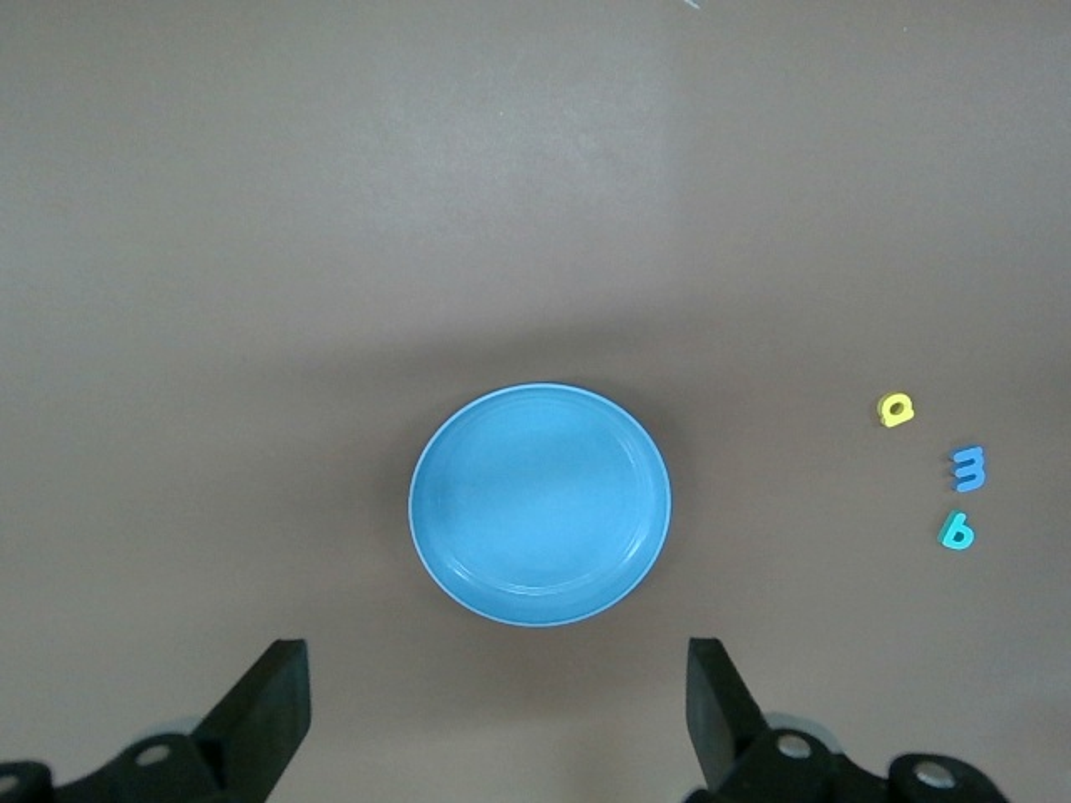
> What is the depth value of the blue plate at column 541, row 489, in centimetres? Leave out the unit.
50.9
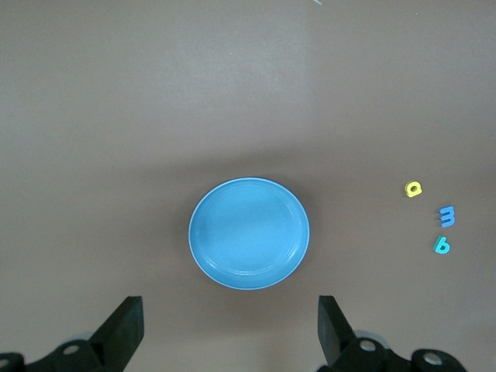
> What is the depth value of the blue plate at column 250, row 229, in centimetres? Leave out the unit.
51.2
